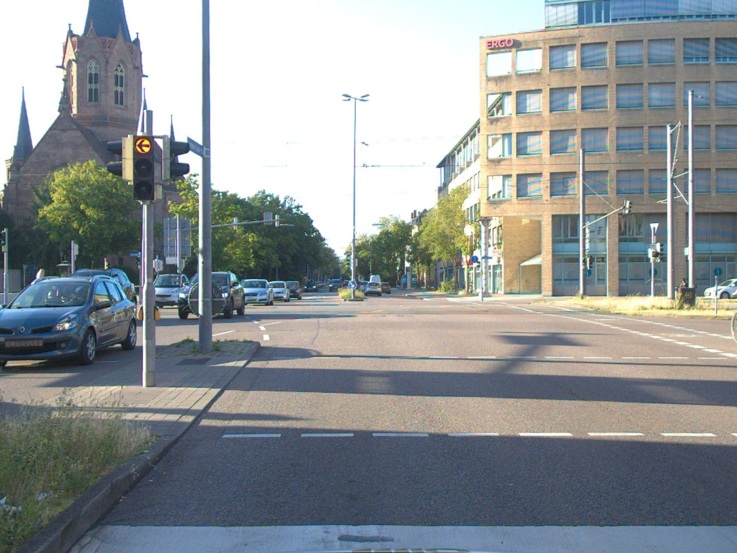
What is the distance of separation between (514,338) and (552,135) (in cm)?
5158

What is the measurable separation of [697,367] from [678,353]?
190 cm

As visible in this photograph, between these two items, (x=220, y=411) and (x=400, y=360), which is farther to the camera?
(x=400, y=360)

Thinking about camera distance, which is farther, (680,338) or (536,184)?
(536,184)

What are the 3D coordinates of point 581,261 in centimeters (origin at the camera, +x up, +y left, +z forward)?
(120, -1720, 5993)

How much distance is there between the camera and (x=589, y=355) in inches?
532

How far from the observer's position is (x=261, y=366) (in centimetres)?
1206

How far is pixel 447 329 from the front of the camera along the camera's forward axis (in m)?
19.0

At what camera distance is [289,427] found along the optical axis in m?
7.50

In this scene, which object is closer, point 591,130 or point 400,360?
point 400,360

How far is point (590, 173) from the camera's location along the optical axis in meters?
64.2

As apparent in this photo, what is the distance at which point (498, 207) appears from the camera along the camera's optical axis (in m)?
66.4

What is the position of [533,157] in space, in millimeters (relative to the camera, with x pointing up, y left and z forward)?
(9940, -14547, 65318)

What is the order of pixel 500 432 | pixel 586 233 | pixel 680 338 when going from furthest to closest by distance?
pixel 586 233
pixel 680 338
pixel 500 432

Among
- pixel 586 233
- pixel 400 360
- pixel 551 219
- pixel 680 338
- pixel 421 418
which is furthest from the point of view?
pixel 551 219

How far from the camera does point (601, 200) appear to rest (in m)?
63.8

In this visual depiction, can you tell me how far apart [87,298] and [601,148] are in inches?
2257

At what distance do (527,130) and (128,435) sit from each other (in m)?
62.9

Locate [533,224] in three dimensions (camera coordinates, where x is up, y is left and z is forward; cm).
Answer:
(509, -1697, 7662)

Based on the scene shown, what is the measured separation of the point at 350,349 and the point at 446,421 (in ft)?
23.1

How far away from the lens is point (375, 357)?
1321cm

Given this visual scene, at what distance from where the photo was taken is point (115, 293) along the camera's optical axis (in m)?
14.6

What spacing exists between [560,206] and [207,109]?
179ft
